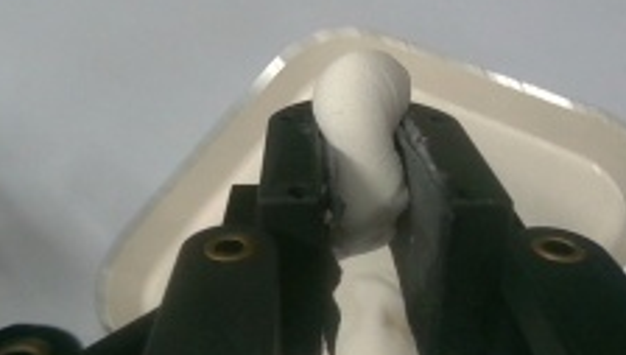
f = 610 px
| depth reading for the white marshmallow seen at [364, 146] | 96 mm |
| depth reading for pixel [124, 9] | 345 mm |
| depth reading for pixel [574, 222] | 195 mm |
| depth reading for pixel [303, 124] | 106 mm |
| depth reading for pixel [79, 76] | 324 mm |
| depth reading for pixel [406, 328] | 195 mm |
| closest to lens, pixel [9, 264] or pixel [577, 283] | pixel [577, 283] |
